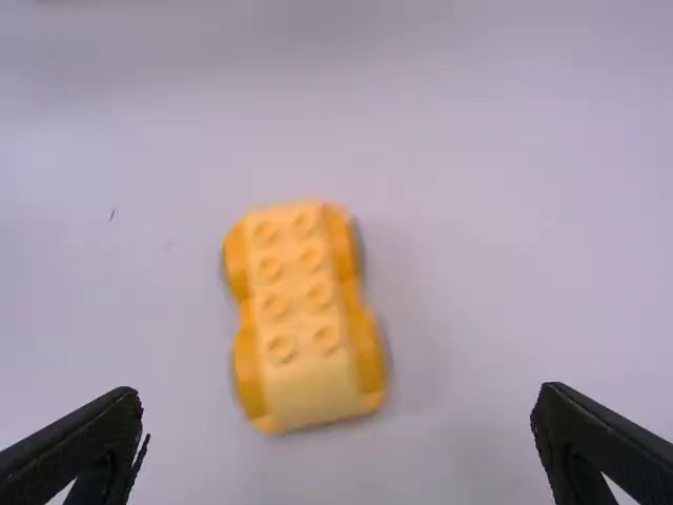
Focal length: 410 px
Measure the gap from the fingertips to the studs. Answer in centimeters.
5.4 cm
